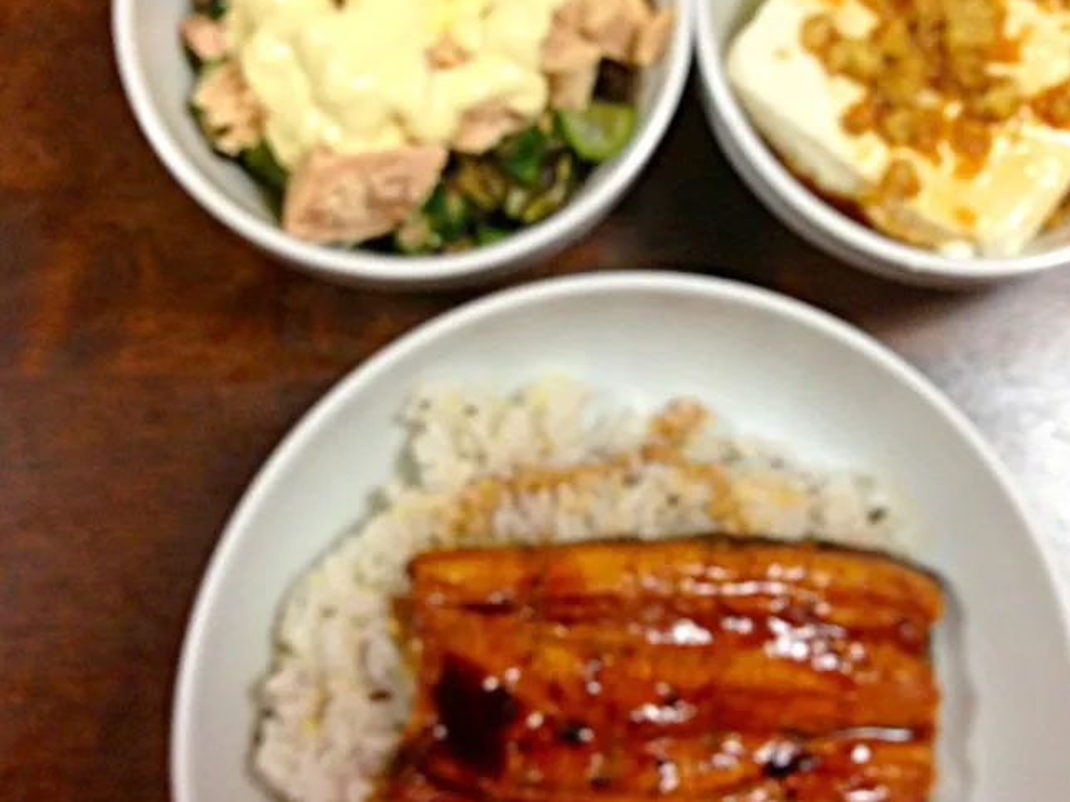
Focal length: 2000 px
<question>I'd like the distance from the camera to the grilled eel fillet.</question>
<answer>roughly 15.7 in</answer>
